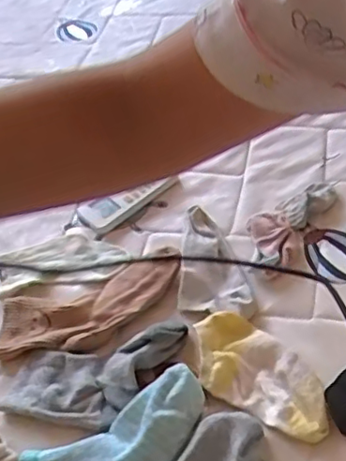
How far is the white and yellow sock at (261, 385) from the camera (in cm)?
58.1
